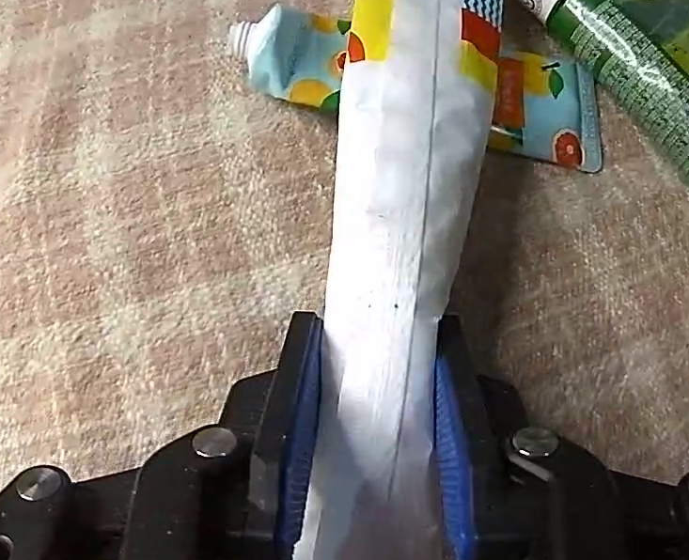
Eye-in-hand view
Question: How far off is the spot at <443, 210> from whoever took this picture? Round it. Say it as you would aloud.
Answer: Twelve centimetres.

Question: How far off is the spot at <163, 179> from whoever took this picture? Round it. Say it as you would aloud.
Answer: Fifteen centimetres.

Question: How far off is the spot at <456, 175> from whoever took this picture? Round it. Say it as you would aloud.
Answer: Twelve centimetres.

